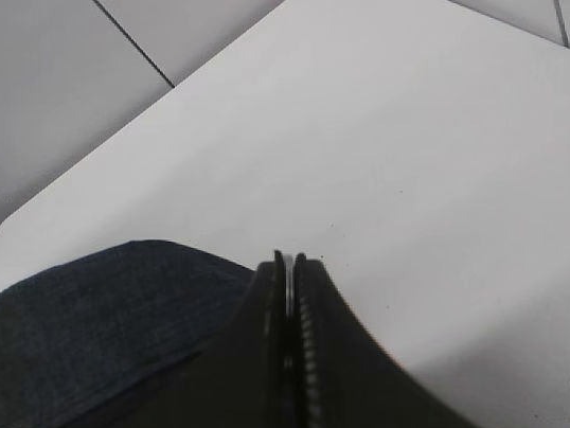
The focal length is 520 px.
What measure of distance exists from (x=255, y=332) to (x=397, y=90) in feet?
1.275

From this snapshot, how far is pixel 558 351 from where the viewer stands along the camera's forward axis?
25.2 centimetres

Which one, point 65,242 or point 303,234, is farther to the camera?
point 65,242

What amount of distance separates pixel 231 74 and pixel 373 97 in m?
0.252

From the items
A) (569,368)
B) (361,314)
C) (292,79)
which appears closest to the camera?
(569,368)

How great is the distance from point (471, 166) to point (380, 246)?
0.081m

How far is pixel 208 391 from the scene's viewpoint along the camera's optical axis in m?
0.071

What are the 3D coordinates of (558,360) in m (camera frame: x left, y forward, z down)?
(-0.129, 0.250, 0.069)

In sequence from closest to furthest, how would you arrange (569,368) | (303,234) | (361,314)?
(569,368) → (361,314) → (303,234)

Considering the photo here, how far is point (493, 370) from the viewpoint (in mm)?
264

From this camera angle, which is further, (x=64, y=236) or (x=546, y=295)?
(x=64, y=236)

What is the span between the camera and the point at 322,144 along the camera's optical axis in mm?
454

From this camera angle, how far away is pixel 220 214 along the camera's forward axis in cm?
47.4

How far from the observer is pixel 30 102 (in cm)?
67.2

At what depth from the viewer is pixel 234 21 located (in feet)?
2.262

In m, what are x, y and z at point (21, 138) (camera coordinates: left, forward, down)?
(0.350, 0.699, -0.101)

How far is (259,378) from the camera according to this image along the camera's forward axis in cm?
7.4

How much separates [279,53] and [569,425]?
49.0cm

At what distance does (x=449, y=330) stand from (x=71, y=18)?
22.31 inches

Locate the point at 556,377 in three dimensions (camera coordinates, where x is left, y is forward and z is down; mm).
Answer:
(-126, 246, 76)

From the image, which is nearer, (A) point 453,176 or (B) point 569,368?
(B) point 569,368

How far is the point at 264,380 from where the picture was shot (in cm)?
7.4

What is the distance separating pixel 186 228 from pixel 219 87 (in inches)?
9.03
